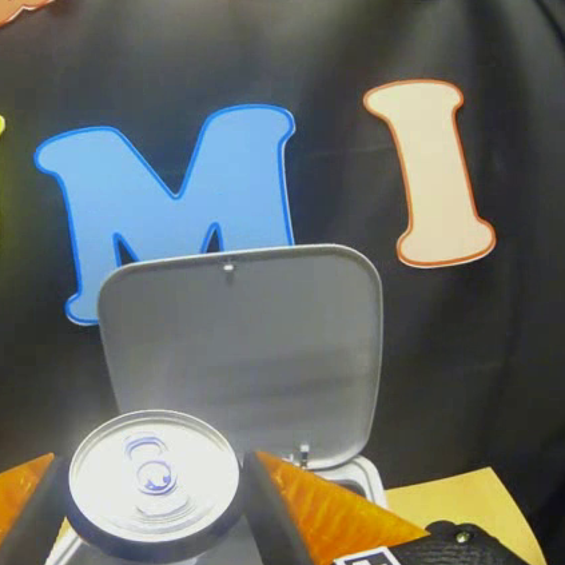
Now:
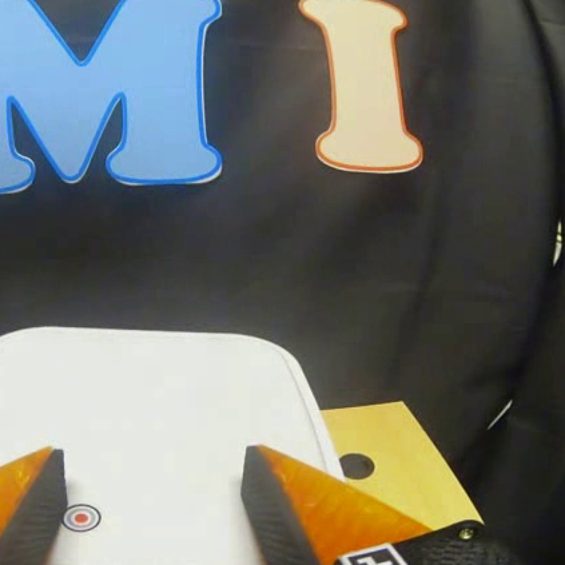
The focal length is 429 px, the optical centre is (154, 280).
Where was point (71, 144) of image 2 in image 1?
hidden
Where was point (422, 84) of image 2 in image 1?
[487, 161]
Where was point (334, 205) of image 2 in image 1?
[419, 299]
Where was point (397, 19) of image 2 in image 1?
[454, 96]
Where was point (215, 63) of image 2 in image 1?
[297, 182]
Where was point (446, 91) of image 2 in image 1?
[506, 167]
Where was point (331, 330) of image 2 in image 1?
[426, 415]
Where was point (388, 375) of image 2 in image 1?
[476, 447]
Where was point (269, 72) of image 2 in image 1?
[344, 184]
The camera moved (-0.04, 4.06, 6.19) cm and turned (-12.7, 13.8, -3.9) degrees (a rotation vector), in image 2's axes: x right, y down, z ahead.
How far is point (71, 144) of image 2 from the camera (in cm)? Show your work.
In image 1: hidden, so can't triangulate
Estimated depth ≈ 47.0 cm
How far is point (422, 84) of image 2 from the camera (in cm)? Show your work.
In image 1: (487, 161)
Lens distortion: too large to triangulate
Estimated depth ≈ 43.4 cm
